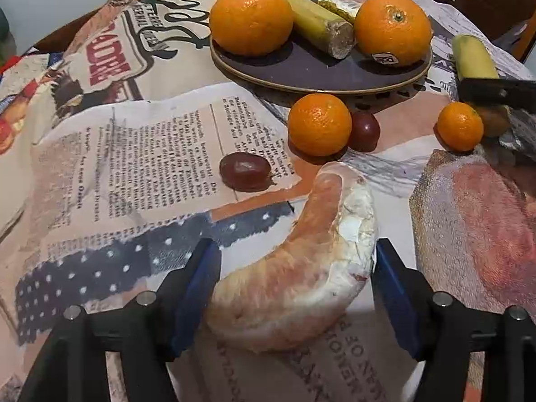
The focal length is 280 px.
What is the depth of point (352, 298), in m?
0.09
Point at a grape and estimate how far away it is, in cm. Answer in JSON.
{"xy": [245, 170], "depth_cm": 13.5}
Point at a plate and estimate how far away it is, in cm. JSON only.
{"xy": [318, 74], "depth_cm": 19.8}
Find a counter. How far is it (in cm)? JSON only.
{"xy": [116, 161], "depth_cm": 13.7}
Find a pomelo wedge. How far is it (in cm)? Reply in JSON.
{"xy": [301, 279], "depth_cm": 9.3}
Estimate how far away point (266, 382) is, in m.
0.09
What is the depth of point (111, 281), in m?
0.10
